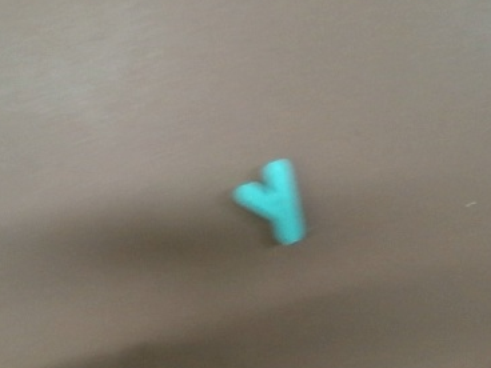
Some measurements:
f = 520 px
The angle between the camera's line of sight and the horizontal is 77°.
